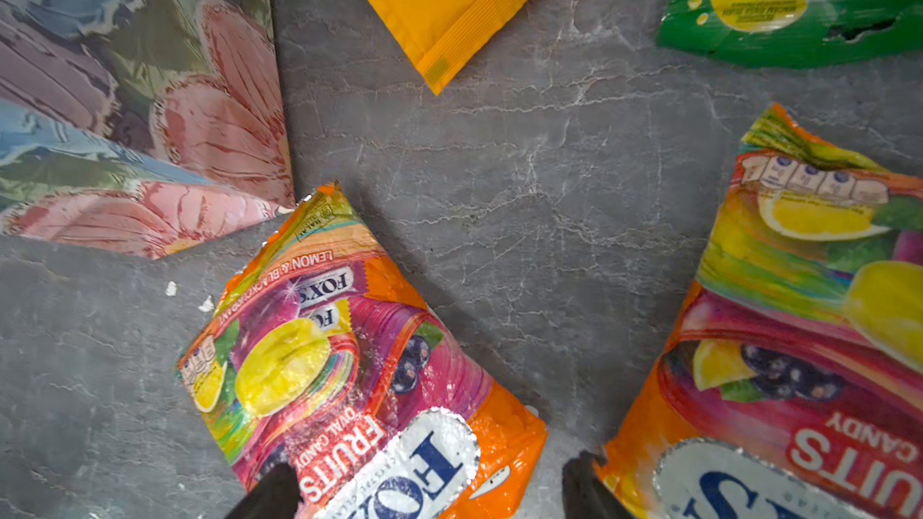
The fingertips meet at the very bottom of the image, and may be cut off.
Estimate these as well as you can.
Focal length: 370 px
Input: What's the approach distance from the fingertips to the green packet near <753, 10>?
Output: ~10.9 centimeters
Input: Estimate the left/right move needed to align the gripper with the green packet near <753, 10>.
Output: 12.7 centimeters right
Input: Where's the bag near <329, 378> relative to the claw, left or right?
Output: Left
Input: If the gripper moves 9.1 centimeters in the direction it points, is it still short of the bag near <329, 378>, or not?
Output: No
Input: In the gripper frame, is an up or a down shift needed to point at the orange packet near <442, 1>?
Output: Up
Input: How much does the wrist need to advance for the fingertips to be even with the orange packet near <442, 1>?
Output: ~12.2 centimeters
